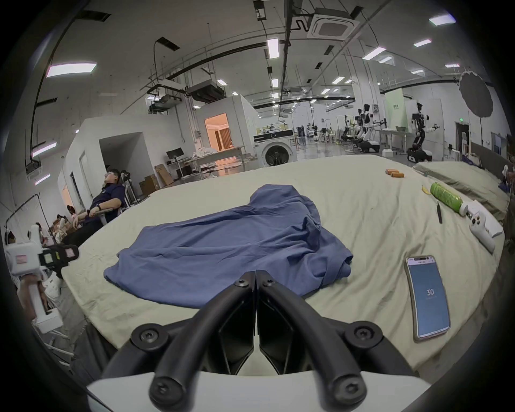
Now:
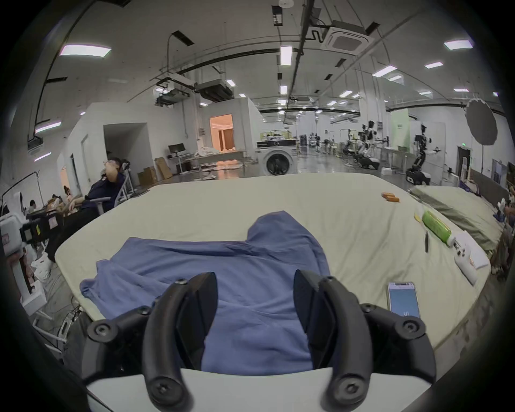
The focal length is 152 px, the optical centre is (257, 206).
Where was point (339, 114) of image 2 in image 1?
[333, 101]
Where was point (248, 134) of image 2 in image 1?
[245, 131]
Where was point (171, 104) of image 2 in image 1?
[164, 110]
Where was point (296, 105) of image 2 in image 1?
[290, 97]
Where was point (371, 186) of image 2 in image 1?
[374, 164]
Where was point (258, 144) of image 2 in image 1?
[255, 138]
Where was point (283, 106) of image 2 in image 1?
[277, 99]
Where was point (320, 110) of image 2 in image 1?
[314, 99]
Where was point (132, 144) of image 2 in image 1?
[130, 154]
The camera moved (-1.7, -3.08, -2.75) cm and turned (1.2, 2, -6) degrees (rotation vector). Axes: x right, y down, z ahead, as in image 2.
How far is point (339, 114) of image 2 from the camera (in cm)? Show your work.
Same point in image 1: (333, 101)
Lens distortion: too large to triangulate
Depth ~ 672.5 cm
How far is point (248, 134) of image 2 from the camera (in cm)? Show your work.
Same point in image 1: (245, 131)
Lens distortion: too large to triangulate
Depth ~ 660.6 cm
